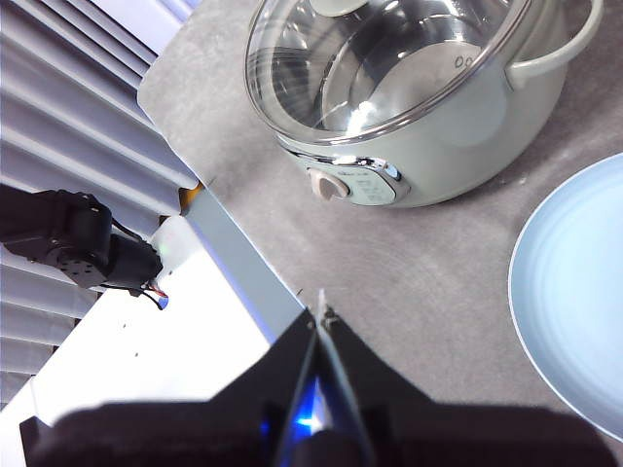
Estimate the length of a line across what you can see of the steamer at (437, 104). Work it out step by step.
Actual size ≈ 23.6 cm
Edge pixels: (252, 104), (555, 104)
Apparent size = 555 - 252 = 303 px
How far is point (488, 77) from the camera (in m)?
0.272
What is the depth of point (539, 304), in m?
0.318
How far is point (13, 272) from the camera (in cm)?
124.6
